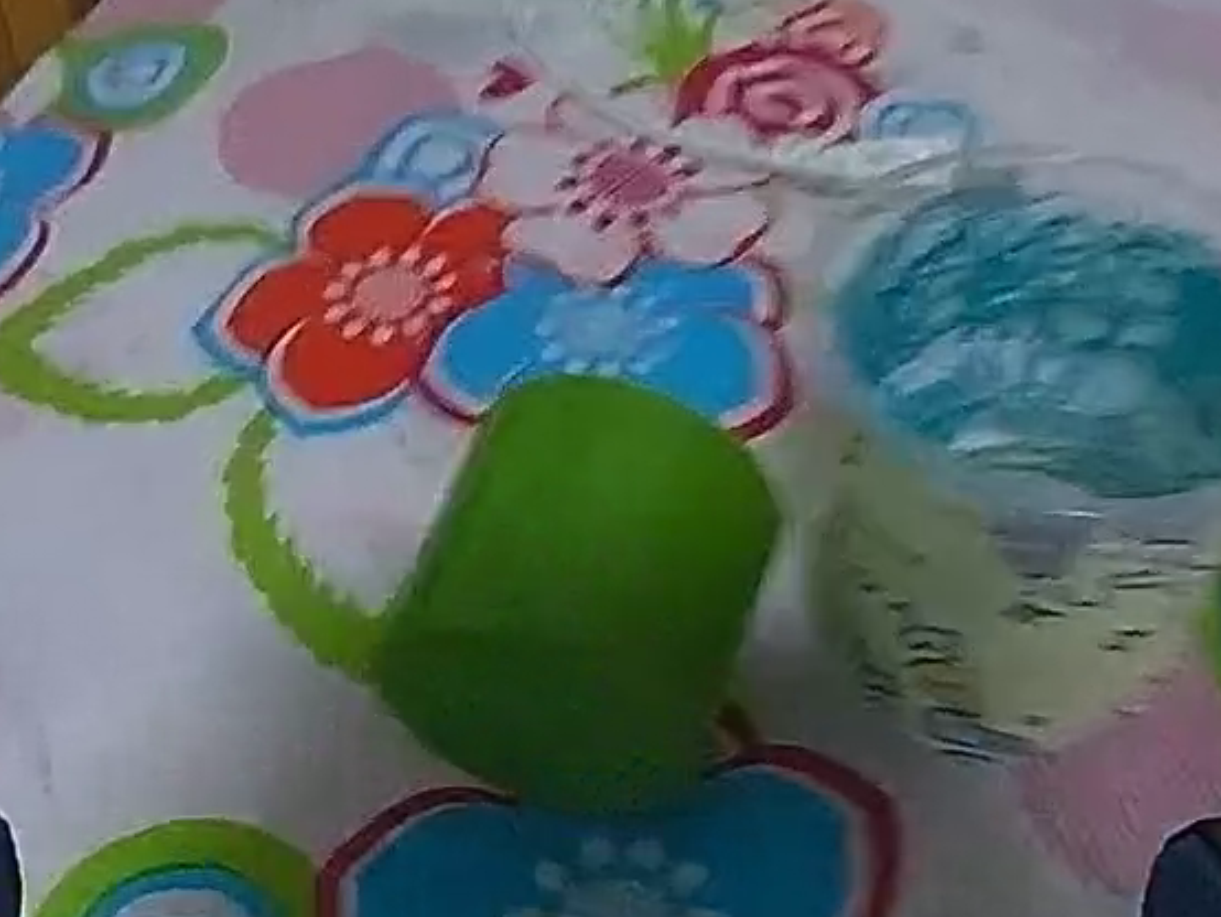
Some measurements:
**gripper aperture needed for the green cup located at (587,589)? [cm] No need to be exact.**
5 cm

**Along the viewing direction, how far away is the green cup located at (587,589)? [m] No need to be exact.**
0.18 m

